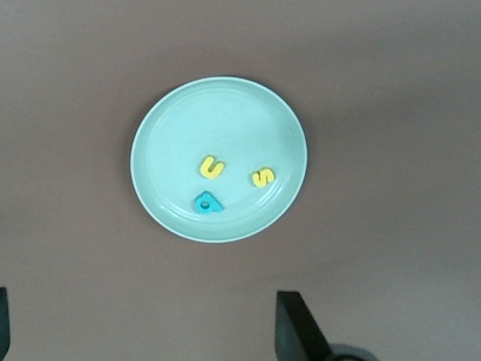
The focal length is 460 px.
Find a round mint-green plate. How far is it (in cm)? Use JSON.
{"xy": [232, 121], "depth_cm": 51.5}
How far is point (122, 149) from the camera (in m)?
0.53
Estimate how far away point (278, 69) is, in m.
0.50
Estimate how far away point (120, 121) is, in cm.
51.5
